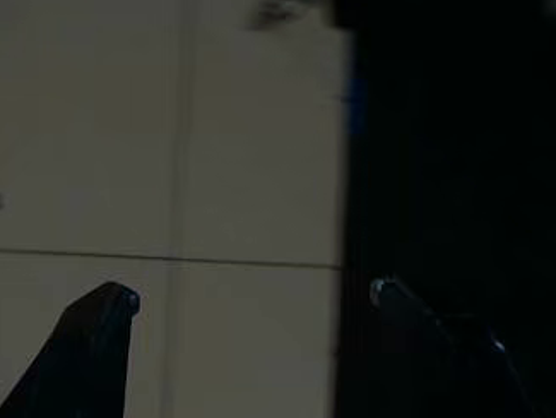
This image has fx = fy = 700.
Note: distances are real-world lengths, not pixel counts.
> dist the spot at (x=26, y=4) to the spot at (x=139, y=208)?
27.5 centimetres
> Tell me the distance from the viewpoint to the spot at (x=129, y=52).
75.4 centimetres
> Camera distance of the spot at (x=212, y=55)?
73.4 centimetres
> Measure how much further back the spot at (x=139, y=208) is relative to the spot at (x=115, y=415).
63.1 centimetres
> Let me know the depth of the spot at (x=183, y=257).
70.6 centimetres
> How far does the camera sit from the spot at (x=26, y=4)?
77.7 centimetres
